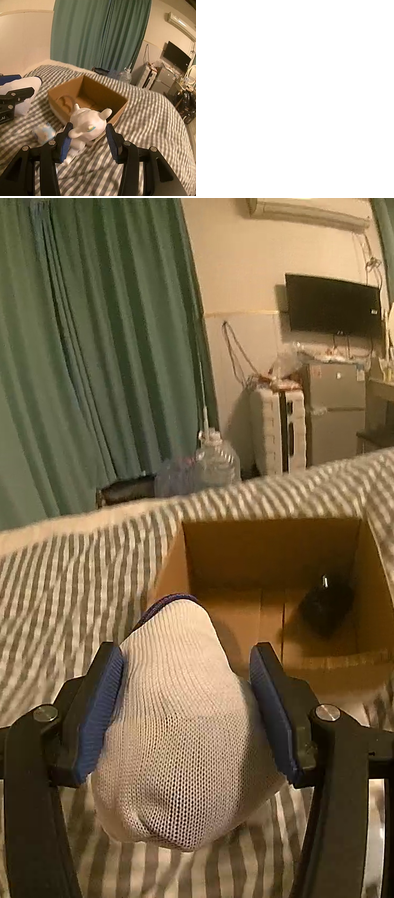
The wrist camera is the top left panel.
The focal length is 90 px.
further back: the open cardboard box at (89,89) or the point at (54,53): point at (54,53)
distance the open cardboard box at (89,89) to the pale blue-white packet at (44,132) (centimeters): 26
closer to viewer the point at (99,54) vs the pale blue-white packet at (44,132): pale blue-white packet at (44,132)
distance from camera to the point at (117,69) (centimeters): 228
